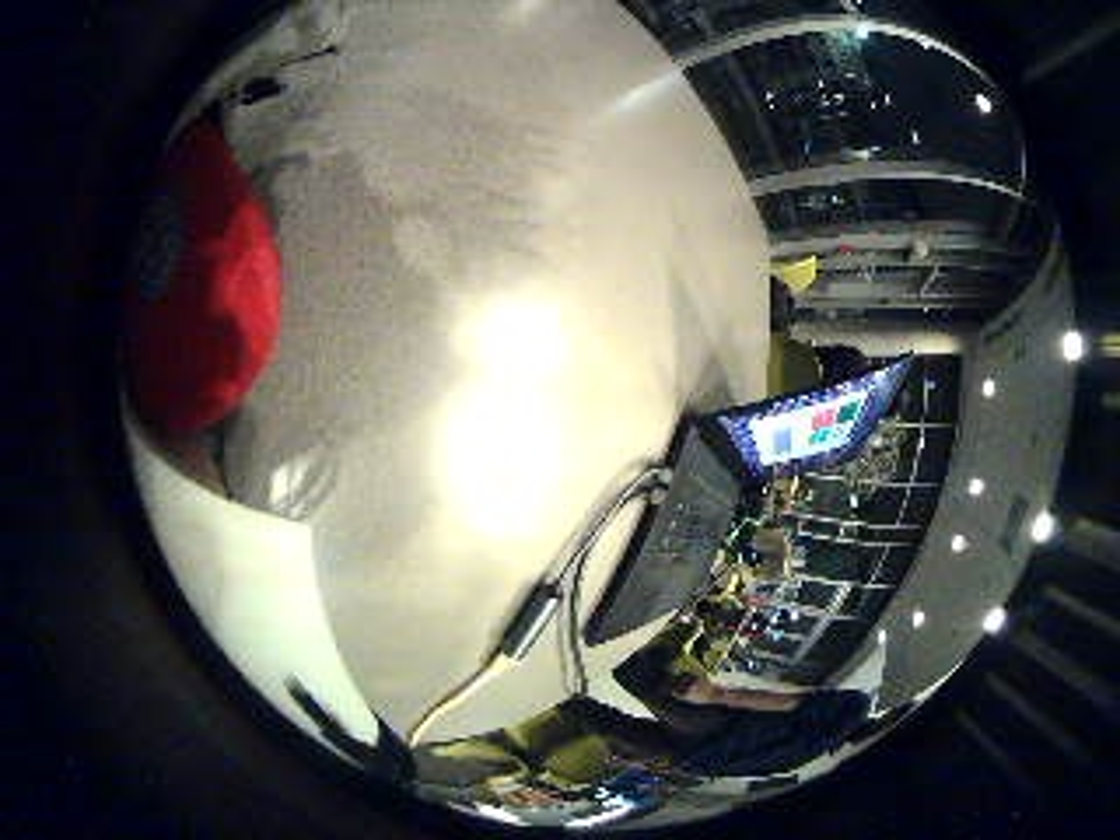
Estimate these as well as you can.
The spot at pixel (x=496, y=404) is 0.0 centimeters above the table.
